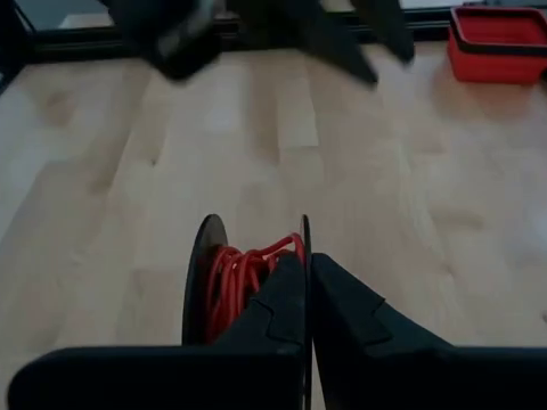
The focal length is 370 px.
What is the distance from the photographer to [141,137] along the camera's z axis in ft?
1.364

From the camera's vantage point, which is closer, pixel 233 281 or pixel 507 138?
pixel 233 281

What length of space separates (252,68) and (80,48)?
26.0 centimetres

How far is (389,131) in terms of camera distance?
15.91 inches

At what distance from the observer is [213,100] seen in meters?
0.457

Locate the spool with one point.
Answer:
(303, 242)

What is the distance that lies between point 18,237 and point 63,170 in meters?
0.087

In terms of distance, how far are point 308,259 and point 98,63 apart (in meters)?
0.559

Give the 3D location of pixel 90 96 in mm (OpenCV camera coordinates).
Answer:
(-238, -142, 477)

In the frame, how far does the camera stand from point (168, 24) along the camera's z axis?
0.172 metres

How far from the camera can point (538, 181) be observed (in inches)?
13.62

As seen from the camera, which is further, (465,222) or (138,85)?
(138,85)

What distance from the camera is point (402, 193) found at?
343 millimetres

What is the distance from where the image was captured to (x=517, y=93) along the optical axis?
17.32 inches

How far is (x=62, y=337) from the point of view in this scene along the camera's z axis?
263 mm

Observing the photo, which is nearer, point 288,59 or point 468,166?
point 468,166

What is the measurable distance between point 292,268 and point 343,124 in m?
0.350

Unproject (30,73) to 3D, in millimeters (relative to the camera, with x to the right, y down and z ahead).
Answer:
(-350, -189, 524)
